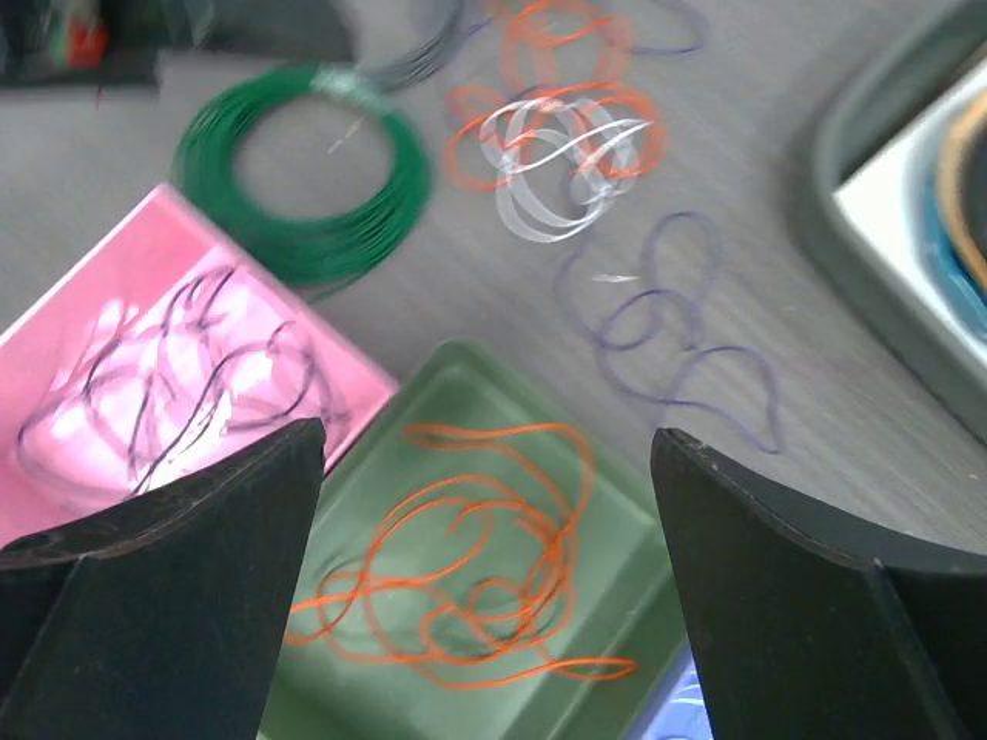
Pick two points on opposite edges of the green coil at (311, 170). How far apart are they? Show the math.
Real span ≈ 13.6 cm
Opposite edges: (222, 92), (396, 244)
Span in the image = sqrt((396 - 222)^2 + (244 - 92)^2) = 231 px
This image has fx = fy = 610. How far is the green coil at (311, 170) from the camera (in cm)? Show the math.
Depth = focal length * real span / span in the image = 610 * 13.6 / 231 = 35.9 cm
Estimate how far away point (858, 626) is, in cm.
6.5
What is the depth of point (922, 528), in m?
0.36
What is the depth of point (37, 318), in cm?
27.0
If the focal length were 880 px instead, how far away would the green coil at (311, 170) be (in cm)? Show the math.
Depth = focal length * real span / span in the image = 880 * 13.6 / 231 = 51.8 cm
